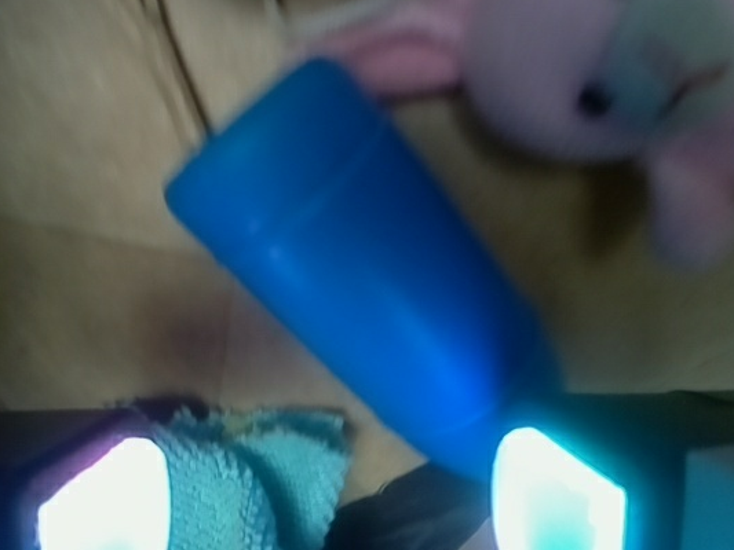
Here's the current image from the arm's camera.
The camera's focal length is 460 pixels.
Given a 0.02 m finger opening, is the blue bottle too wide? (yes/no)
Yes.
To get to the blue bottle, which way along the depth axis does the blue cloth at pixel (x=248, y=538) move, closer to the camera or farther from it?
Closer.
Which way should someone move the pink plush toy so it appears centred left-to-right in the photo, with the camera unchanged?
Left.
Which way, up or down in the image, would the blue bottle have to slide to end up at the pink plush toy?
Up.
Camera-relative depth: does the pink plush toy move closer or farther to get to the blue cloth at pixel (x=248, y=538)?
Farther.
If the robot picked up the blue cloth at pixel (x=248, y=538), would it need to carry it left or right to reach the pink plush toy?
Right.
